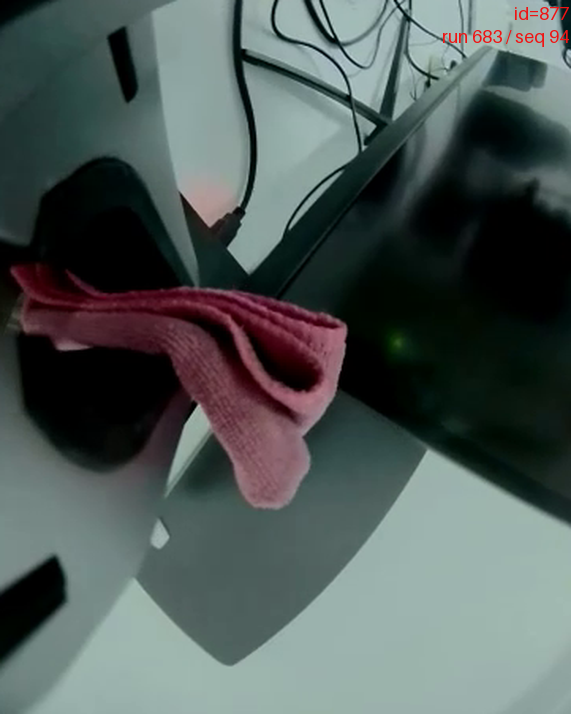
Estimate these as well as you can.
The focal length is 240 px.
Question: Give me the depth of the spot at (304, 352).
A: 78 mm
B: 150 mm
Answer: A

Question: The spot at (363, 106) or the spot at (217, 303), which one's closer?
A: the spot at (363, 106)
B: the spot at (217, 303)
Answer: B

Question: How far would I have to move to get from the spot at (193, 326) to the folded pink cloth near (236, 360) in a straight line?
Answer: 18 mm.

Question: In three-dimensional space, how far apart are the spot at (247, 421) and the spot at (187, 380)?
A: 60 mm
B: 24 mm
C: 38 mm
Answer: B

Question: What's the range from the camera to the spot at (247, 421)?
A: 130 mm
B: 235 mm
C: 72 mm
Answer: C

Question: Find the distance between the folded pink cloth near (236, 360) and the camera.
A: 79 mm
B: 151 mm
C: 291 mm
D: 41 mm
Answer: A

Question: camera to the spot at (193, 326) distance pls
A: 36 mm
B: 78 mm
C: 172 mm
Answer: B

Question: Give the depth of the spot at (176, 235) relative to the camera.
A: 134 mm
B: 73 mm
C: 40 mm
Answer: B

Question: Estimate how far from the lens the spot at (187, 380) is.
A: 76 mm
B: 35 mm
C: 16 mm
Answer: A

